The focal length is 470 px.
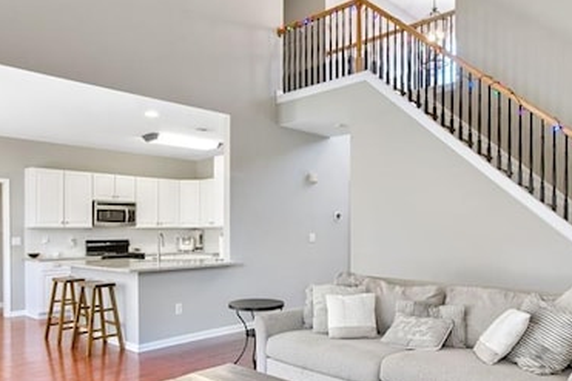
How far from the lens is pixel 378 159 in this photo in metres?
5.17

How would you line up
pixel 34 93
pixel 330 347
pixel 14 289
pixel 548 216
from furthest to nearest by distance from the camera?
1. pixel 14 289
2. pixel 34 93
3. pixel 548 216
4. pixel 330 347

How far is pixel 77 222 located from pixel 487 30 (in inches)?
248

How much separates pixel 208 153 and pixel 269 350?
18.5 feet

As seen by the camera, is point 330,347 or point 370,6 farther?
point 370,6

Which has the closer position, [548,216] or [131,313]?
[548,216]

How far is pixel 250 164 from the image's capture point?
5960 millimetres

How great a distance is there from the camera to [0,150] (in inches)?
274

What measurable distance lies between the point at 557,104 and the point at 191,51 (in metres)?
4.06

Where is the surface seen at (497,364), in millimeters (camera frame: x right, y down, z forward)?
(1225, 1012, 2633)

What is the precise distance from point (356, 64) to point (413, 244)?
2216mm

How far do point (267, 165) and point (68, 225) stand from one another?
335 cm

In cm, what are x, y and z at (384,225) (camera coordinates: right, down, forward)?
(107, 40, 509)

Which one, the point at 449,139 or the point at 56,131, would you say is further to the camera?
the point at 56,131

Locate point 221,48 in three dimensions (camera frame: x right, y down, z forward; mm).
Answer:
(-753, -1632, 5732)

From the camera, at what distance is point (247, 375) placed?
257cm

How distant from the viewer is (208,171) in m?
9.17

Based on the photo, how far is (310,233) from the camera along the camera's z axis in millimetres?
6689

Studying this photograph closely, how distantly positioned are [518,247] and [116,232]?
6322 millimetres

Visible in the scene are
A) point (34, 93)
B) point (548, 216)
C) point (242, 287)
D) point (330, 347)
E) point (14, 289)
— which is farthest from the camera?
point (14, 289)

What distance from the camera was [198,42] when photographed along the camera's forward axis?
550 centimetres

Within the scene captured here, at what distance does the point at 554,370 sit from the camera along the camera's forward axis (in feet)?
8.14

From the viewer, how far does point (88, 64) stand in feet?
14.9
